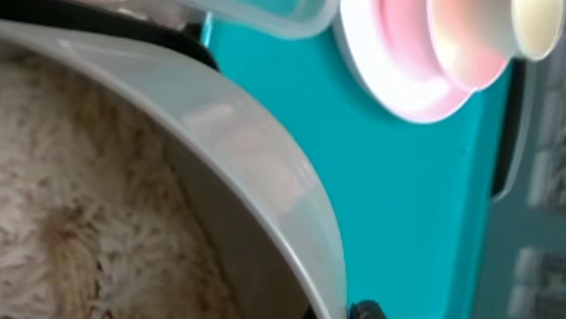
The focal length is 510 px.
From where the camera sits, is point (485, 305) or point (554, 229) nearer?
point (554, 229)

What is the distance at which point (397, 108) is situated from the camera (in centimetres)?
33.4

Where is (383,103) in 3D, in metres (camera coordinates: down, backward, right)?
(-0.037, -0.325, 0.066)

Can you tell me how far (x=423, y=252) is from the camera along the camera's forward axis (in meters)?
0.405

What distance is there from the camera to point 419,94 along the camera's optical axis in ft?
1.146

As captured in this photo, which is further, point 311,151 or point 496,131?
point 496,131

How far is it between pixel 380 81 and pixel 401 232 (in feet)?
0.407

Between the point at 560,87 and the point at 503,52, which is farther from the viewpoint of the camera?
the point at 560,87

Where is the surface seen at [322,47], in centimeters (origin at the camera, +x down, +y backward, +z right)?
(-6.9, -30.9, 2.5)

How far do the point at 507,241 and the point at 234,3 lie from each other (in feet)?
1.170

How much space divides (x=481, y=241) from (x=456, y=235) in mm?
25

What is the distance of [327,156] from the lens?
1.063ft

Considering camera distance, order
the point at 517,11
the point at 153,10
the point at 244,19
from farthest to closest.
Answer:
1. the point at 517,11
2. the point at 153,10
3. the point at 244,19

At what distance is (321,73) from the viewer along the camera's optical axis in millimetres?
311

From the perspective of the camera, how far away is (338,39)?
303mm

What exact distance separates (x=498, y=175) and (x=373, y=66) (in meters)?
0.187

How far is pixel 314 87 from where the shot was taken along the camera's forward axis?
310 mm

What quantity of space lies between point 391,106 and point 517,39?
0.089m

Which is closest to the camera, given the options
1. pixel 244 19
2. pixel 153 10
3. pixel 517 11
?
pixel 244 19

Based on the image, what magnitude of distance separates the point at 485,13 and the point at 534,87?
0.554ft

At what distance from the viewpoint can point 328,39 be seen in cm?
31.0

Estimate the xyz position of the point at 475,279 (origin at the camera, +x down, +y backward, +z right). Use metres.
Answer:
(0.107, -0.437, 0.172)

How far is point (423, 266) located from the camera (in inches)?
16.07
